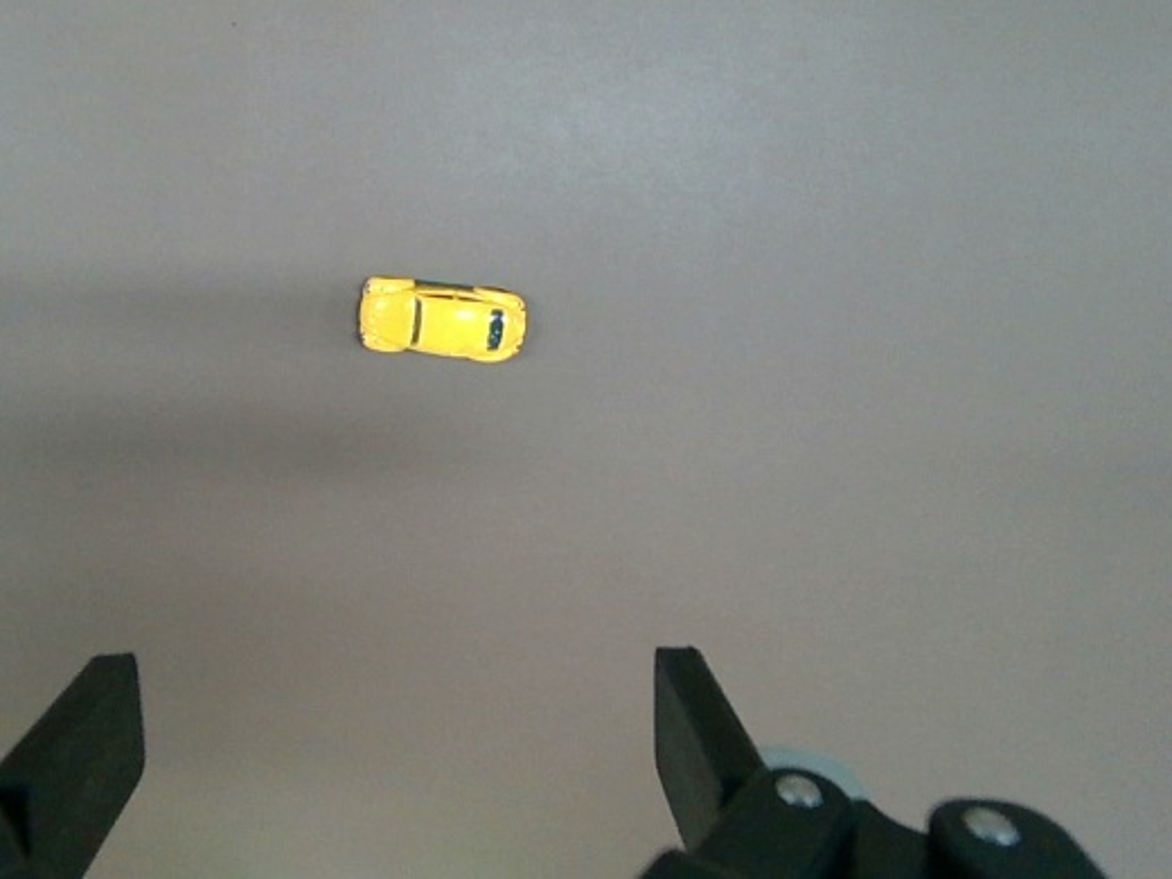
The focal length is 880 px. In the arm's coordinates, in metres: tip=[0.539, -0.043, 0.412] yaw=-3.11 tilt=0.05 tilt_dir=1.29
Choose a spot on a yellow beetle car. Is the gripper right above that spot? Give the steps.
Yellow beetle car: pixel (404, 314)
Spot straight below the gripper: (444, 334)
Error right in the picture ≈ -0.026 m
Error up in the picture ≈ 0.013 m
Picture right, in the arm's axes = (cos(yaw), sin(yaw)) = (cos(-3.11), sin(-3.11)) = (-1.000, -0.032)
Picture up, in the arm's axes = (-sin(yaw), cos(yaw)) = (0.032, -1.000)
Move = error right · picture right + error up · picture up = -0.026 · (-1.000, -0.032) + 0.013 · (0.032, -1.000) = (0.026, -0.012) m
Goal = tip + move = (0.539, -0.043) + (0.026, -0.012) = (0.565, -0.055) m
Distance to move = √(0.026² + (-0.012)²) = 0.029 m
Lined up (within 0.02 m)? 0.029 ≥ 0.02, so no
